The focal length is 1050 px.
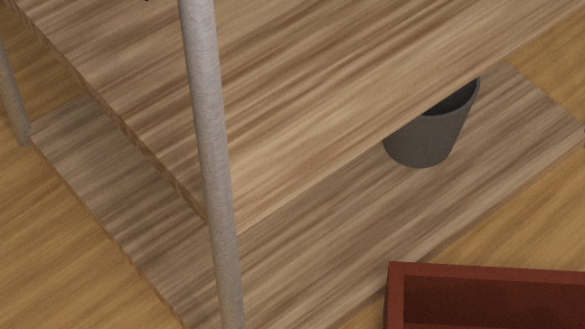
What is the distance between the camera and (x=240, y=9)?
70.4 cm

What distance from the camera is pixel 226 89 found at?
66.2 cm

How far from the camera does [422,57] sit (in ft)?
2.22

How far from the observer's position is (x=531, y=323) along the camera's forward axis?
801 mm

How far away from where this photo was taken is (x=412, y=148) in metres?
0.86

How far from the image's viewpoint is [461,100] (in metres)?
0.88

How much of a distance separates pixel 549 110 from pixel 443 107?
0.10 meters

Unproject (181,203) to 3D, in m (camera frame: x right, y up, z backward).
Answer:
(-0.092, -0.033, -0.871)

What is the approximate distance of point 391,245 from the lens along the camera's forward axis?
84.4 centimetres

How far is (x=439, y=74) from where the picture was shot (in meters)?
0.67

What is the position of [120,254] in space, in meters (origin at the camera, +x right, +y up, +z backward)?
(-0.140, -0.074, -0.861)

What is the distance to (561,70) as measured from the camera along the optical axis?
3.208 ft

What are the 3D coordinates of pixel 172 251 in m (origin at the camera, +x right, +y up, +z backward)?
(-0.096, -0.070, -0.843)
